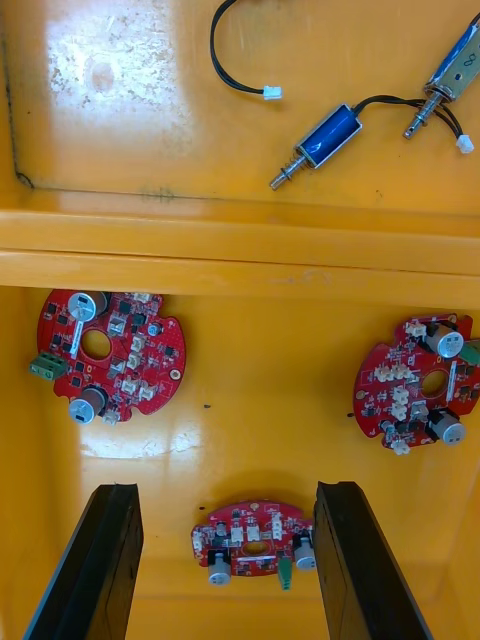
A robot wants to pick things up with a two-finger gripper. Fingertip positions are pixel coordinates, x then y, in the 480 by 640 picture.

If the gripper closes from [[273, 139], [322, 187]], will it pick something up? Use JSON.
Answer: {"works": true}

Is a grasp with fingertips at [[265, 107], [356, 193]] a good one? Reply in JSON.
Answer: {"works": false, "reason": "blocked"}

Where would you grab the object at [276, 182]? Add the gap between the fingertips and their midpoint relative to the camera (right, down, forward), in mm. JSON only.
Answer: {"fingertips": [[285, 124], [332, 181]], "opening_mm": 38, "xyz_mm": [41, -81, 203]}

